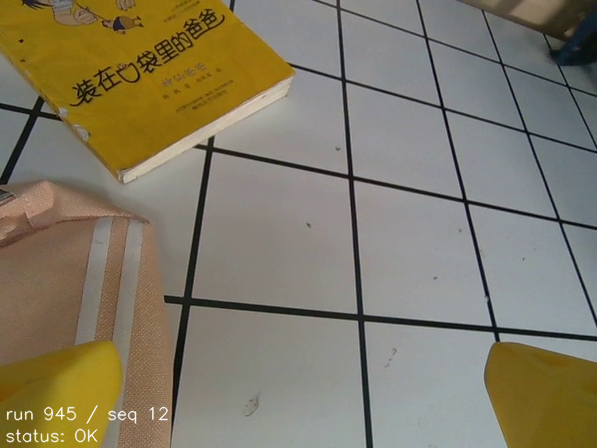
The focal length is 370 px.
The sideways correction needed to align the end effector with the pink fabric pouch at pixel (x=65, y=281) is 9.9 centimeters to the left.
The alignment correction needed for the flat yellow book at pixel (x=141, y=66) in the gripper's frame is 10.1 centimeters to the left and 6.0 centimeters up.
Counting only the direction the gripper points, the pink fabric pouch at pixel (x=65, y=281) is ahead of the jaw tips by 5.9 centimeters.
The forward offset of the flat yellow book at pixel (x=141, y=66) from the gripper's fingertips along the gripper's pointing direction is 18.5 centimeters.
